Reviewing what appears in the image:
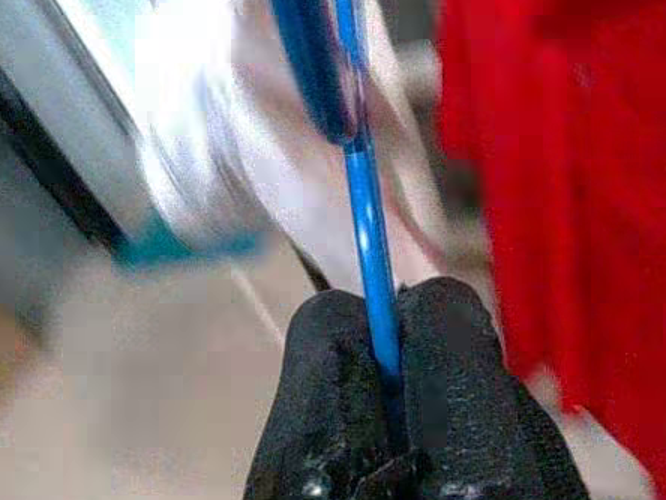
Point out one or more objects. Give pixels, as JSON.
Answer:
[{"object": "thin blue hanger", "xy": [360, 191]}]

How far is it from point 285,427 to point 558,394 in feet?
2.256

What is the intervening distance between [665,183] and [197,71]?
32.4 cm

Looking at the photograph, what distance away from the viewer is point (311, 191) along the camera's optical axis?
18.09 inches

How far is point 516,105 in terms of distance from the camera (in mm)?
501

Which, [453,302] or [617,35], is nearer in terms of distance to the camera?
[453,302]

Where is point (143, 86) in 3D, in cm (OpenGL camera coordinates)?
(-14.1, 12.1, -45.6)

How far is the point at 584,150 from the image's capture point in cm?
45.8

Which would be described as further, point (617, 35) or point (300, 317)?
point (617, 35)

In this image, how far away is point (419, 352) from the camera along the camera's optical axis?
75 millimetres

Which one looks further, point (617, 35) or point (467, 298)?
point (617, 35)

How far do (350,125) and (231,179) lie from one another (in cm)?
43.8

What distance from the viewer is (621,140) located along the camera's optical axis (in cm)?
41.4

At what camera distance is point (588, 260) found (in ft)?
1.731

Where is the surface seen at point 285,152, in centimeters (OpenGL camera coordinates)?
(-3.4, 7.1, -44.5)

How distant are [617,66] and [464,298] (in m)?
0.366

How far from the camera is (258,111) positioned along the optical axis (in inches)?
16.96

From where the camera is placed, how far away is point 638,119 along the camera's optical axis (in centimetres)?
38.9
